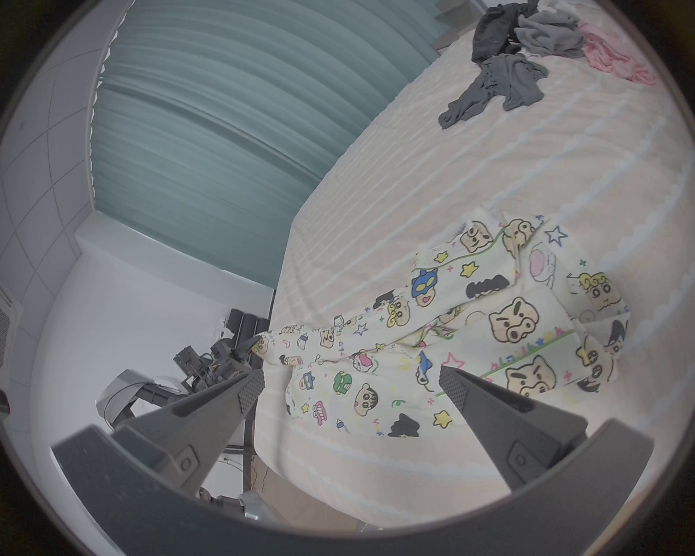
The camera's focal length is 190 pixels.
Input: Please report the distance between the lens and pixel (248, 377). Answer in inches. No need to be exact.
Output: 3 inches
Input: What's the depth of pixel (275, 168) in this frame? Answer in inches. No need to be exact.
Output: 52 inches
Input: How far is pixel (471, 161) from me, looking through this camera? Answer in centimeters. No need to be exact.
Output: 27 centimeters
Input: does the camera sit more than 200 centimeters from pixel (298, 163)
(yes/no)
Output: No
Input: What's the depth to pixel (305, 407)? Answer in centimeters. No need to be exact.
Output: 34 centimeters
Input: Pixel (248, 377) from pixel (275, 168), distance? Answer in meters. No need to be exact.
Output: 1.63 meters
